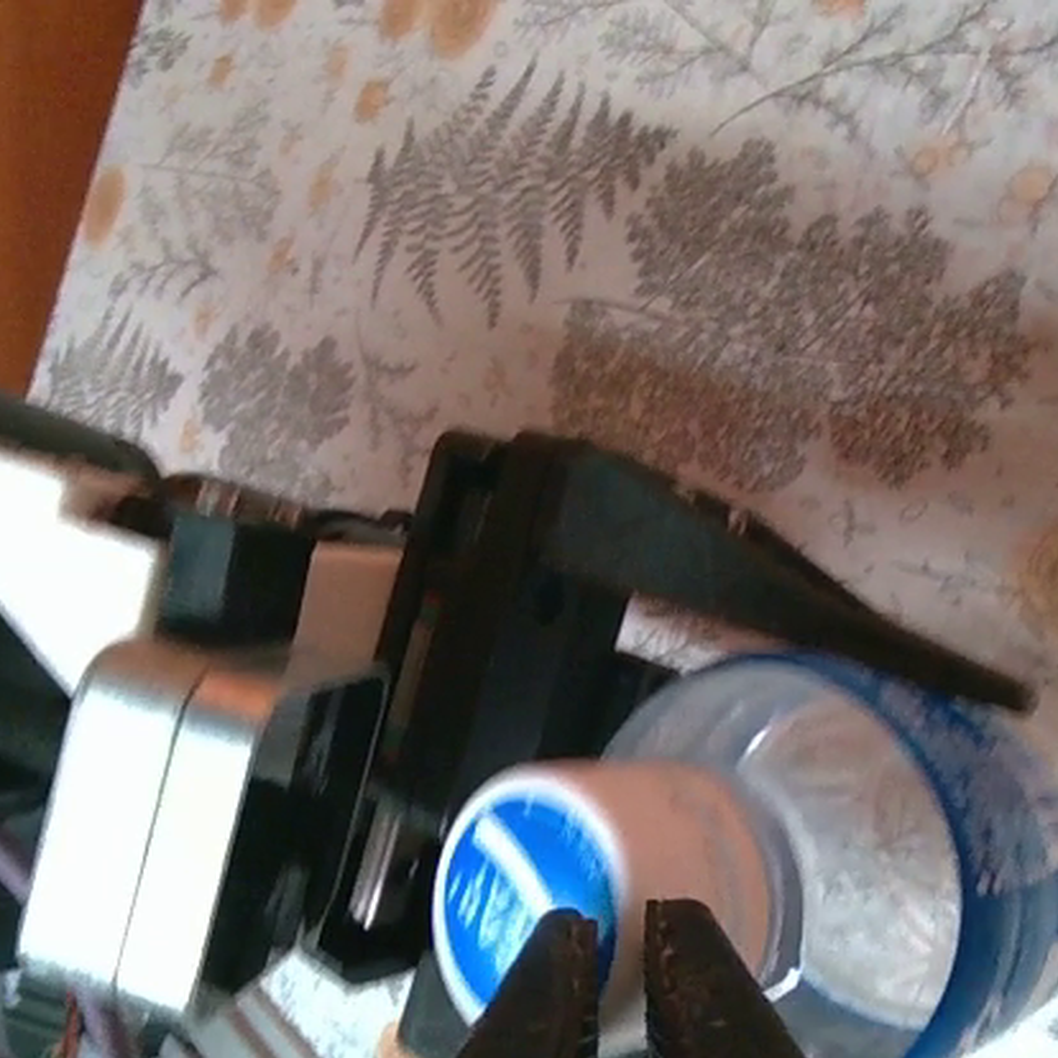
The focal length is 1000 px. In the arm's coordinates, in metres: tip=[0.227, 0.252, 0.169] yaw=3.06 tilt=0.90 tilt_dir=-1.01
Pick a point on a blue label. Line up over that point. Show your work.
Blue label: at (527, 857)
Going straight down, the gripper lands at: (735, 936)
Offset right in the image ≈ -0.009 m
Offset up in the image ≈ 0.009 m
Image right, in the arm's axes = (cos(yaw), sin(yaw)) = (cos(3.06), sin(3.06)) = (-0.997, 0.082)
Image up, in the arm's axes = (-sin(yaw), cos(yaw)) = (-0.082, -0.997)
Move = offset right · image right + offset up · image up = -0.009 · (-0.997, 0.082) + 0.009 · (-0.082, -0.997) = (0.008, -0.010) m
Goal = tip + move = (0.227, 0.252) + (0.008, -0.010) = (0.235, 0.242) m
Length of the move = √(0.008² + (-0.010)²) = 0.013 m
Lined up already (within 0.02 m)? 0.013 < 0.02, so yes
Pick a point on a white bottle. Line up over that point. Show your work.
White bottle: at (913, 857)
Going straight down, the gripper lands at: (735, 936)
Offset right in the image ≈ 0.014 m
Offset up in the image ≈ 0.008 m
Image right, in the arm's axes = (cos(yaw), sin(yaw)) = (cos(3.06), sin(3.06)) = (-0.997, 0.082)
Image up, in the arm's axes = (-sin(yaw), cos(yaw)) = (-0.082, -0.997)
Move = offset right · image right + offset up · image up = 0.014 · (-0.997, 0.082) + 0.008 · (-0.082, -0.997) = (-0.015, -0.007) m
Goal = tip + move = (0.227, 0.252) + (-0.015, -0.007) = (0.212, 0.245) m
Length of the move = √((-0.015)² + (-0.007)²) = 0.017 m
Lined up already (within 0.02 m)? 0.017 < 0.02, so yes
